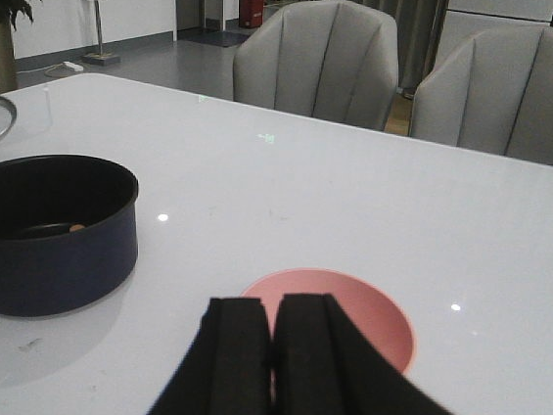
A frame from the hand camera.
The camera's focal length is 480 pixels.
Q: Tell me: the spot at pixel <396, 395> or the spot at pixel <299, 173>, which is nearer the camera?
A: spot at pixel <396, 395>
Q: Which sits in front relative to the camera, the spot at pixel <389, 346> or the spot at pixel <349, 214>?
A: spot at pixel <389, 346>
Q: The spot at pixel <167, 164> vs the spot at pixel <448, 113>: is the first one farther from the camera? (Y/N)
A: N
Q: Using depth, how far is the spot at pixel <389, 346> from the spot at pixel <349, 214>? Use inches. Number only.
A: 10
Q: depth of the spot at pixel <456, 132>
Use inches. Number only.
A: 49
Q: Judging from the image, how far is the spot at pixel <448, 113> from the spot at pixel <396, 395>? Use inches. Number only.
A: 49
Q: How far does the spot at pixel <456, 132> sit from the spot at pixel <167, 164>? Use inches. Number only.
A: 32
